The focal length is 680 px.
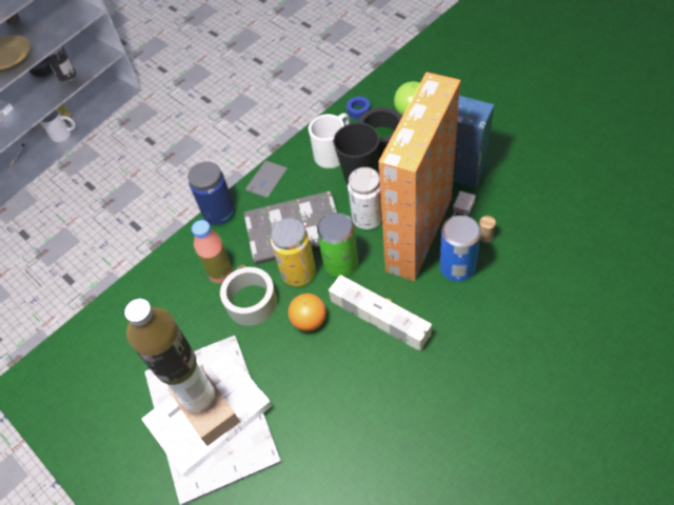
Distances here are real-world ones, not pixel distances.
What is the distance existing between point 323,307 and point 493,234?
1.156 feet

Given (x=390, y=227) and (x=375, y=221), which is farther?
(x=375, y=221)

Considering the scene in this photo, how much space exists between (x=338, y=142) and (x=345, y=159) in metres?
0.06

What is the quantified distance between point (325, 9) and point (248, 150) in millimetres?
764

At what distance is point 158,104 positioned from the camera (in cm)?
246.1

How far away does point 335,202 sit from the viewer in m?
1.37

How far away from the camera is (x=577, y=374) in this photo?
1.13m

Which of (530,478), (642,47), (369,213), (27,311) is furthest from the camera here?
(27,311)

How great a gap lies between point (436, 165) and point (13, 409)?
2.772 feet

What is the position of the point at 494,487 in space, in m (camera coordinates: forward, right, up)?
(1.040, 0.241, -0.361)

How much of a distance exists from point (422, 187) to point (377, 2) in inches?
71.68

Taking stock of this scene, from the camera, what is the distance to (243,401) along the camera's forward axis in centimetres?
111.5

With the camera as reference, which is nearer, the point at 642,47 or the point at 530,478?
the point at 530,478

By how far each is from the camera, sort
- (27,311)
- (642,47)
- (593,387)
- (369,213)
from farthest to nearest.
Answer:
(27,311), (642,47), (369,213), (593,387)

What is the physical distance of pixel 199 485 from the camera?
1070mm

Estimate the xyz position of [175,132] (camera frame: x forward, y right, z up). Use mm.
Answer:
(2376, -566, 422)

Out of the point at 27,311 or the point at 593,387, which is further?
the point at 27,311

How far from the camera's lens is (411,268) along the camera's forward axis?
1.22 meters

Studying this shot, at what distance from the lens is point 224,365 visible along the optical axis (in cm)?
115.4

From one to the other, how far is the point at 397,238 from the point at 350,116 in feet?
1.46

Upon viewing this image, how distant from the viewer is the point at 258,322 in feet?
4.04

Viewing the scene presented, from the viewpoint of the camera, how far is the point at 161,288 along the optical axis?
4.256 feet

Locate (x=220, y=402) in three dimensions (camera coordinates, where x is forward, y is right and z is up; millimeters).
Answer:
(1070, -184, -237)
